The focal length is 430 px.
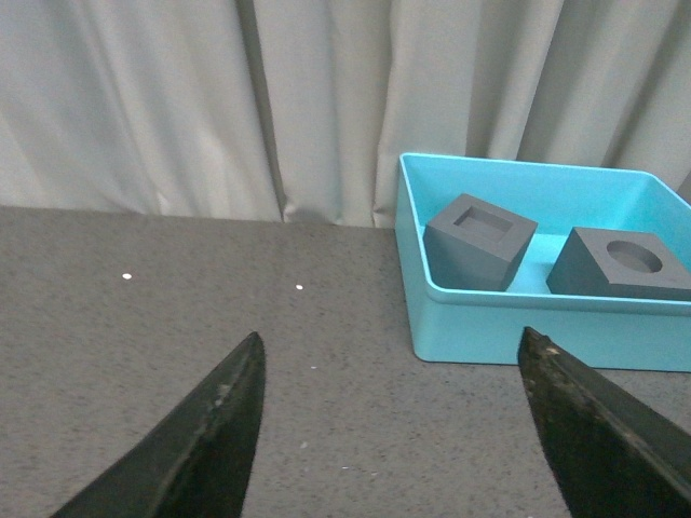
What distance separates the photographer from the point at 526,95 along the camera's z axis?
0.48 metres

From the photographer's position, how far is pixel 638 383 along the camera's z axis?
0.41 meters

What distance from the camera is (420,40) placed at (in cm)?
42.2

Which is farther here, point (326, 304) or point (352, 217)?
point (352, 217)

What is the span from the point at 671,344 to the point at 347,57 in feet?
1.38

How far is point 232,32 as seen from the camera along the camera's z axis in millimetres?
423

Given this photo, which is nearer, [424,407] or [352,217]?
[424,407]

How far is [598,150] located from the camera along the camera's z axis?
0.55 meters

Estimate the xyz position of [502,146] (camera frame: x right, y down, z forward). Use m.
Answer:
(0.192, -0.145, 0.522)

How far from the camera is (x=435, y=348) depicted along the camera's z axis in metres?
0.39

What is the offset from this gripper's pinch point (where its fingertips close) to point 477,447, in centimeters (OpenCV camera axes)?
(9.7, 12.8, 24.4)

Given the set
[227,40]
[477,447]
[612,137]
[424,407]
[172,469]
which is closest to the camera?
[172,469]

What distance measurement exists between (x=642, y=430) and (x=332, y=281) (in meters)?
0.43

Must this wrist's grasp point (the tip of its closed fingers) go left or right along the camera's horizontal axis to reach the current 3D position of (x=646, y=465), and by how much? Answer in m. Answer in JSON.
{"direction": "right", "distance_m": 0.035}

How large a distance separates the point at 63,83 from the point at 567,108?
0.57 m

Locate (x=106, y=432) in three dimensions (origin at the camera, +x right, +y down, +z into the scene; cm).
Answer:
(-18.6, 13.0, 33.3)

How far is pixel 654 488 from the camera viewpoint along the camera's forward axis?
0.06 metres

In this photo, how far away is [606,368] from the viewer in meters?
0.42

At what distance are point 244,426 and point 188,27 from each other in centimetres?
45.4

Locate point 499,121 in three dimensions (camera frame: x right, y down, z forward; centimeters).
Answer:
(18.3, -17.1, 50.9)

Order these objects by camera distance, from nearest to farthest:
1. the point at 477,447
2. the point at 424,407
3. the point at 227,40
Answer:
1. the point at 477,447
2. the point at 424,407
3. the point at 227,40

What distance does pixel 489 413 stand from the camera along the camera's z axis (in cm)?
37.1

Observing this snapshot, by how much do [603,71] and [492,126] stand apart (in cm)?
12.7

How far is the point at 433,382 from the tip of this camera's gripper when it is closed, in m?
0.31

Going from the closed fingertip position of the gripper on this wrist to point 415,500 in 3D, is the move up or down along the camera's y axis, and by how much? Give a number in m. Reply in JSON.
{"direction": "down", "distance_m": 0.152}

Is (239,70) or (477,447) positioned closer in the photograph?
(477,447)

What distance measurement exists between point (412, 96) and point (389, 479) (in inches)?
14.59
